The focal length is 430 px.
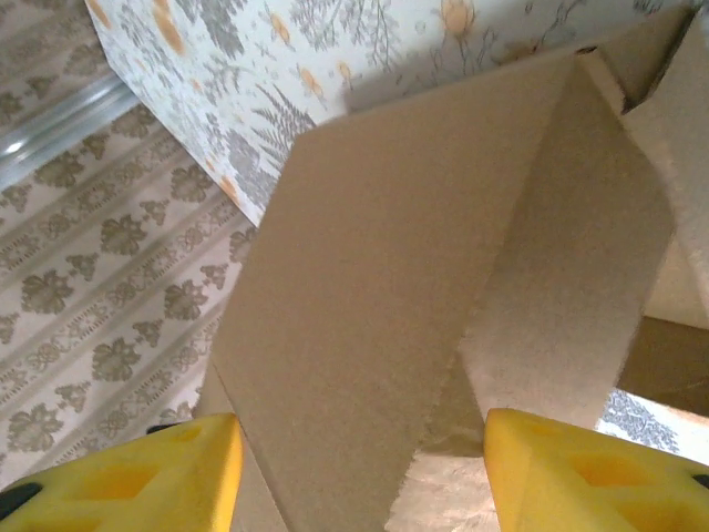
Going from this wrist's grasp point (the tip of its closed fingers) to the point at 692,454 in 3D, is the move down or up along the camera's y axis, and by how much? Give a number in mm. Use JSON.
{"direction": "down", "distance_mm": 84}

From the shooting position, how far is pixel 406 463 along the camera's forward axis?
0.301 feet

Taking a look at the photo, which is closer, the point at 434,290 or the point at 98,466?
the point at 98,466

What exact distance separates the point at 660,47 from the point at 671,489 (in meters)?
0.10

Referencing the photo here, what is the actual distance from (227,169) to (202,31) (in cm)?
23.3

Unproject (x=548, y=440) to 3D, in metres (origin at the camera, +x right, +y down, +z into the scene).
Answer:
(0.033, 0.030, 0.074)

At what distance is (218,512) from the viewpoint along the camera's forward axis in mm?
80

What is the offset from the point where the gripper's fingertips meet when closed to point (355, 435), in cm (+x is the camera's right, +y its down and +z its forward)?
(-0.2, 0.6, 1.4)

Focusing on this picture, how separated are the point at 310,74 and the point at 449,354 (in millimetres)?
239

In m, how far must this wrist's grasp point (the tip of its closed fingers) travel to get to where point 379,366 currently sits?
0.02

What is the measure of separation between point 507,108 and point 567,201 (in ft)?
0.09

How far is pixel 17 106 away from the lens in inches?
23.15

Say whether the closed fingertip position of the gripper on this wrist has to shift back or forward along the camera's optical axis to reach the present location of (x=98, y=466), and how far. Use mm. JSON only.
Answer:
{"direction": "back", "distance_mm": 24}

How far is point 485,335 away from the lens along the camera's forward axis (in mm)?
94

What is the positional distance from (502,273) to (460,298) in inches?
0.42

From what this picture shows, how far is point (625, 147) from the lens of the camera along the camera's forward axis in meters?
0.11

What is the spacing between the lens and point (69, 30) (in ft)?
1.79

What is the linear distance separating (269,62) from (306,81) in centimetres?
3.9

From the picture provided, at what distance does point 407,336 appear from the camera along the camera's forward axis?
0.345ft

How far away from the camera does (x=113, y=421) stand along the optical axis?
2.131ft

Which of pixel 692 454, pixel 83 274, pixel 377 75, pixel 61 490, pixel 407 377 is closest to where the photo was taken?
pixel 61 490

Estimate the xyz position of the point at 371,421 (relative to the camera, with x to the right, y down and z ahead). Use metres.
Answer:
(0.003, 0.038, 0.104)

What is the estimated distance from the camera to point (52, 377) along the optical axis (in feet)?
2.07

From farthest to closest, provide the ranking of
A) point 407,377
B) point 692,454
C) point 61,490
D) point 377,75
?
point 692,454, point 377,75, point 407,377, point 61,490

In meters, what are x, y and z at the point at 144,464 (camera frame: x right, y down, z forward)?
(-0.035, 0.033, 0.071)

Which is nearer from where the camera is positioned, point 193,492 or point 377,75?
point 193,492

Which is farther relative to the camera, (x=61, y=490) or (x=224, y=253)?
(x=224, y=253)
